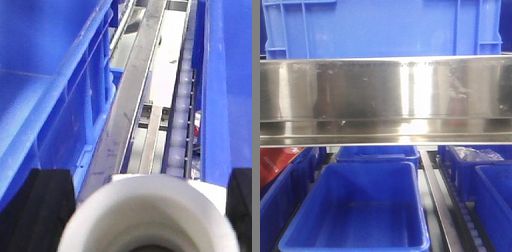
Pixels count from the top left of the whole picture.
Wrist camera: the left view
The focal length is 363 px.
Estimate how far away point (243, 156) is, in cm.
48.0
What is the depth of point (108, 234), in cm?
9.6
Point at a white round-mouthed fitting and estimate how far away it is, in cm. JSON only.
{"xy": [147, 225], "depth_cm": 10.1}
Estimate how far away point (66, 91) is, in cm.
34.5
